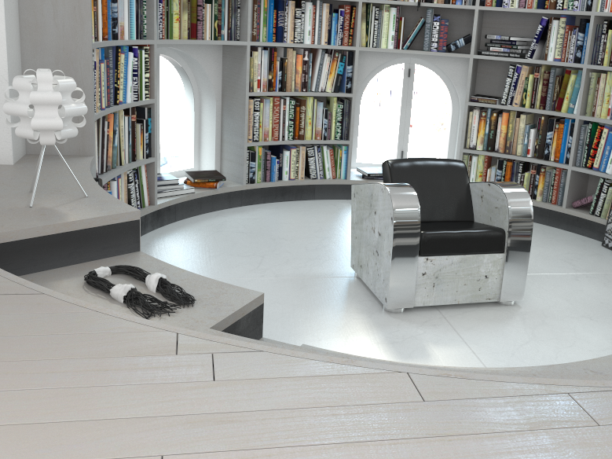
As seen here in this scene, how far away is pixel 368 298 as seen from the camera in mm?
3874

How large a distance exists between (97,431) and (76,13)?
2.76 metres

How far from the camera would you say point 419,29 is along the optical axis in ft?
18.4

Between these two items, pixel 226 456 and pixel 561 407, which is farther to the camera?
pixel 561 407

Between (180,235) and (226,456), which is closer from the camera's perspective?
(226,456)

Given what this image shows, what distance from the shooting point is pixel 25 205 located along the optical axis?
2.82 m

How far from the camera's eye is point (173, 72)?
25741 millimetres

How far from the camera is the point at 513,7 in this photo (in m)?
5.31

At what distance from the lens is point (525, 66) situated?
537 cm

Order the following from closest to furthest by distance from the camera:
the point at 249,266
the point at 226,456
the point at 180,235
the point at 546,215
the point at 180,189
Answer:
the point at 226,456 → the point at 249,266 → the point at 180,235 → the point at 180,189 → the point at 546,215

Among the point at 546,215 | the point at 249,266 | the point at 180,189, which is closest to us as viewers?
the point at 249,266

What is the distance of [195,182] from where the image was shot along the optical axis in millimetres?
5352

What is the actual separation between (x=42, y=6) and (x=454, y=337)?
2646 millimetres

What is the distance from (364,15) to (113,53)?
2248 millimetres

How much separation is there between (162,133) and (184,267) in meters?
22.6

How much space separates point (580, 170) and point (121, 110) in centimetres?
336

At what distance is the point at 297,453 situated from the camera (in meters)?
1.32

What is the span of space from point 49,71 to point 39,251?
703mm

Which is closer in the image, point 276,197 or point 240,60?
point 240,60

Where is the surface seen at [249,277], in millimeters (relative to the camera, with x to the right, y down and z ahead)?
(-327, 280, 4090)

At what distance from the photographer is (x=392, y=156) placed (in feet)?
104

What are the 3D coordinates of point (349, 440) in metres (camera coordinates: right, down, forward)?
(0.09, 0.41, 1.37)

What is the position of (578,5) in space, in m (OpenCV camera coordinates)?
(2.02, -1.66, 5.00)
